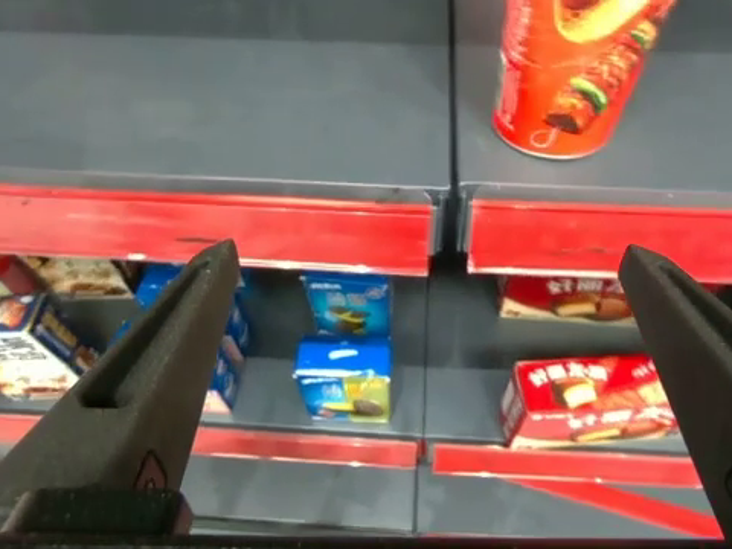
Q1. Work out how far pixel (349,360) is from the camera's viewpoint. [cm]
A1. Its depth is about 48.7 cm.

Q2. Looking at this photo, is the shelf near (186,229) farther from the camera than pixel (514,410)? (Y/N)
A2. N

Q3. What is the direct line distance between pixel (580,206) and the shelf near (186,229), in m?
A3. It's about 0.206 m.

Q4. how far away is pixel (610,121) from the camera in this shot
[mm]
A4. Around 244 mm.

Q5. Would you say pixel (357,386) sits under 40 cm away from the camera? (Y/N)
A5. N

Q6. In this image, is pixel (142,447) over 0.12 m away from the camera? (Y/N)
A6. N

